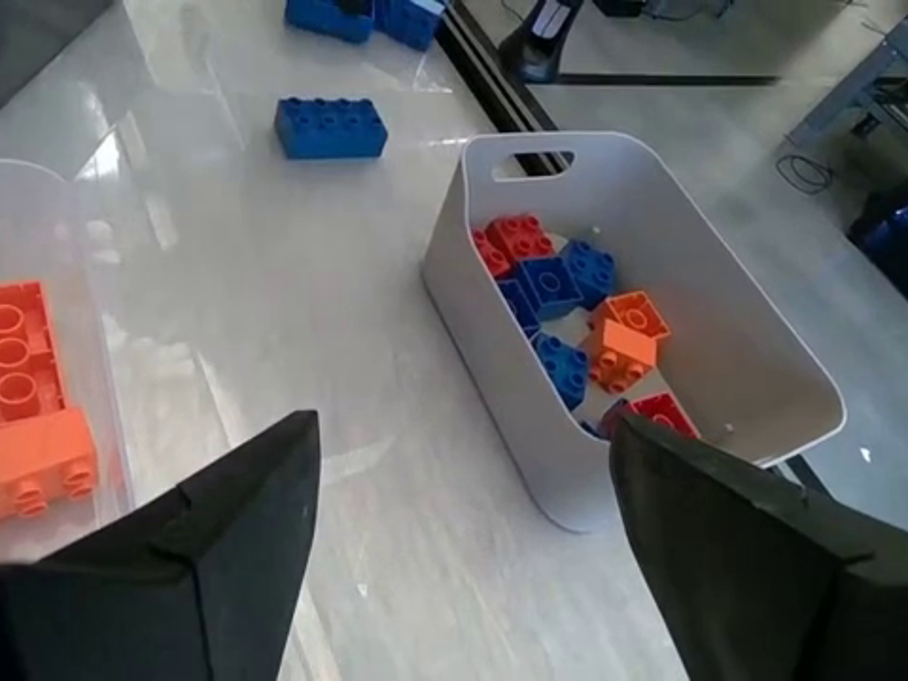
If air were blown at the small white bin at column 750, row 381 from the outside inward toward the photo's middle, which way would the small white bin at column 750, row 381 be pushed, right or left? Format: JSON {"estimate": "left"}
As a shutter curtain closes across the frame starting from the left, which is hidden last, the red block at column 519, row 237 or the blue block at column 330, row 129? Format: JSON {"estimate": "the red block"}
In a horizontally flipped print of this photo, which half, left or right, should you tell a friend to check for the part of the small white bin at column 750, row 381? Format: JSON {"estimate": "left"}
Which side of the blue block at column 330, row 129 is the red block at column 519, row 237 not on, left or right? Format: JSON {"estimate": "left"}
